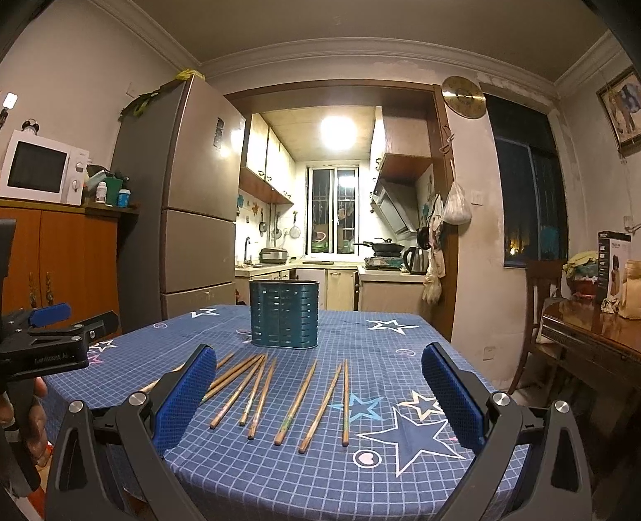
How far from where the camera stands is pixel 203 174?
1086 mm

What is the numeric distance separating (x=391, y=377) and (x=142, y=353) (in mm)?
473

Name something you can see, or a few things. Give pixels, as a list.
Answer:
- chair (541,303)
- wooden side table (599,340)

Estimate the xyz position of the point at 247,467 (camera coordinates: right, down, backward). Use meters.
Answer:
(-0.067, 0.189, -0.169)

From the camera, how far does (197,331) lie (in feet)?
1.894

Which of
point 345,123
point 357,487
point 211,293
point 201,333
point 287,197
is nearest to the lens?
point 357,487

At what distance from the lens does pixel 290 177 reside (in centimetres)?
339.5

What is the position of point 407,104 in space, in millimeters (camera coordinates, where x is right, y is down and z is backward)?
(658, -1185, -1586)

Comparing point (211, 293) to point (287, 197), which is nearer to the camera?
point (211, 293)

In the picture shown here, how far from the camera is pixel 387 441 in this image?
21.3cm

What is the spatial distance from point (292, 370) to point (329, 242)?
11.236ft

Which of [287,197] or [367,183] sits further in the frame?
[367,183]

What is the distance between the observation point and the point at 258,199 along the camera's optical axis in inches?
128.75

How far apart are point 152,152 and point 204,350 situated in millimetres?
1229

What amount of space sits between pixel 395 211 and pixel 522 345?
1.715 metres

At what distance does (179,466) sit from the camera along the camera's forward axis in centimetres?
14.9

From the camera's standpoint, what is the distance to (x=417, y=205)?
2.262 m

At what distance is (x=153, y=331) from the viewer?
0.535 meters
